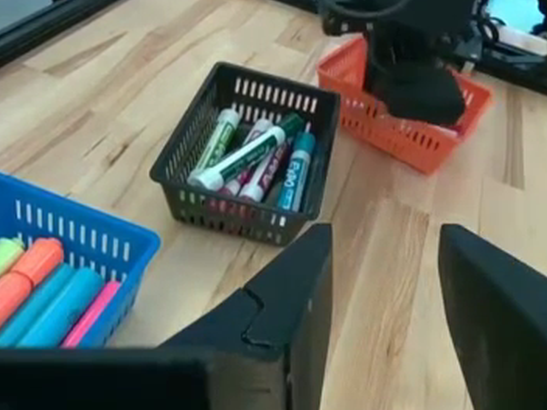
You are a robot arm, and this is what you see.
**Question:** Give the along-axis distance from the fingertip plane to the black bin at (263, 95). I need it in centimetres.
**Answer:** 34 cm

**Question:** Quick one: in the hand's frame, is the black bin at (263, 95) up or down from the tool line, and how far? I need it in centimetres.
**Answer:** Down 4 cm

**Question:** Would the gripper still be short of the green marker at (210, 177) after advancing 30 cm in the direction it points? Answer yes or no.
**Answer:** No

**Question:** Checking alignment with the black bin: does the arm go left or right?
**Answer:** Left

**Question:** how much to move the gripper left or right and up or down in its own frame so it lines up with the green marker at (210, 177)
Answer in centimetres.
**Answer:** Left 11 cm, down 8 cm

